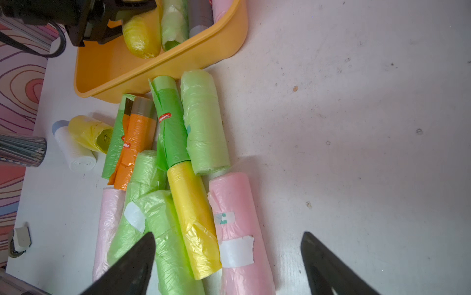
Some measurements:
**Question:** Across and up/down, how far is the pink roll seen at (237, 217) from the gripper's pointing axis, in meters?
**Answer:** Right: 0.009 m, down: 0.057 m

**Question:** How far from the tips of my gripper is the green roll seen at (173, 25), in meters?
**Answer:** Around 0.293 m

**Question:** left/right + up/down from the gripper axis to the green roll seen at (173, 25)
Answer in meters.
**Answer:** Left: 0.087 m, up: 0.132 m

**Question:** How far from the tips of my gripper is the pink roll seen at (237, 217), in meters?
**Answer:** Around 0.089 m

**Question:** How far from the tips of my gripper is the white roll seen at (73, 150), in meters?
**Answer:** Around 0.416 m

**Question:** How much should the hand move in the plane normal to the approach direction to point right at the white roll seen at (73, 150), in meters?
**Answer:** Left: 0.328 m, down: 0.074 m

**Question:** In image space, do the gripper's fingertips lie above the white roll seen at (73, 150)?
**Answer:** No

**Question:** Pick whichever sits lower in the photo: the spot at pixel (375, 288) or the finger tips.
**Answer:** The spot at pixel (375, 288)

